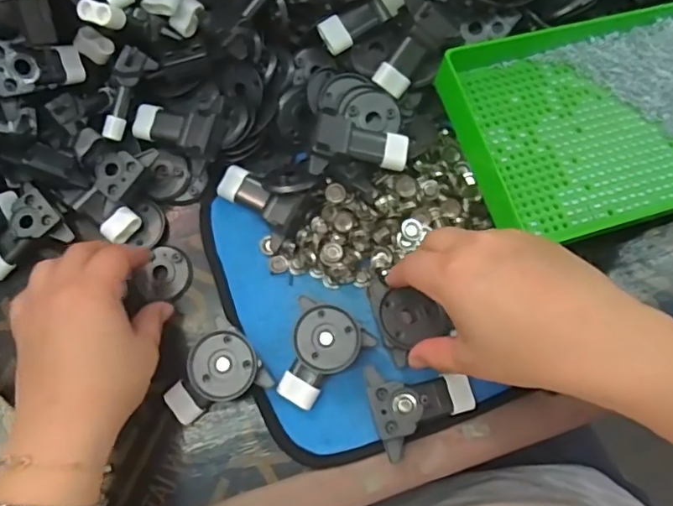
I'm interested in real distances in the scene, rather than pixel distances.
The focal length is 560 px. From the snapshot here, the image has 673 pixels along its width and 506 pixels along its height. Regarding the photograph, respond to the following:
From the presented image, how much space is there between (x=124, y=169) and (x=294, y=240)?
0.129 m

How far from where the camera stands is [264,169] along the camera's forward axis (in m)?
0.409

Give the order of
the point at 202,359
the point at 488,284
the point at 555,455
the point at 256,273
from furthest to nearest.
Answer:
the point at 555,455 > the point at 256,273 > the point at 202,359 > the point at 488,284

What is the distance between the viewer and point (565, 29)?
1.360 feet

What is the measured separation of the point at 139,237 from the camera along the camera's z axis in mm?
399

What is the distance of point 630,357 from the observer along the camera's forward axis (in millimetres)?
265

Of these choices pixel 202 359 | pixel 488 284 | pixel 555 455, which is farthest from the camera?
pixel 555 455

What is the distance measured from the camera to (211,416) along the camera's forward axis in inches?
14.70

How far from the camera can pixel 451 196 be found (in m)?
0.402

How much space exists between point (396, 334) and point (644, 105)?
0.253 m

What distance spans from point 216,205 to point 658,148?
32.2cm

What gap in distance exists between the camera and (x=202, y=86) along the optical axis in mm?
398

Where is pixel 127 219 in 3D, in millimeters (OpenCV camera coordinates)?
(-148, -24, 386)

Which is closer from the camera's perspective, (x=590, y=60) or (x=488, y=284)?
(x=488, y=284)

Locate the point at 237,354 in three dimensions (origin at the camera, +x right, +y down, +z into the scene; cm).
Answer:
(-6.3, 6.4, 35.4)

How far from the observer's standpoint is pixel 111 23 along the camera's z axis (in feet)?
1.095

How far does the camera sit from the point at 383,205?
397 millimetres

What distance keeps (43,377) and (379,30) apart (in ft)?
1.033

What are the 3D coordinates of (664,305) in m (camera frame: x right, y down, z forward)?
(0.227, 0.036, 0.405)

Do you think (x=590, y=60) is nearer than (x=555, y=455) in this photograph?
Yes

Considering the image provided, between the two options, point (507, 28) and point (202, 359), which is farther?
point (507, 28)

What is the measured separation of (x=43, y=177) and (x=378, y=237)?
0.796 ft

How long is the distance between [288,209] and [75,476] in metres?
0.203
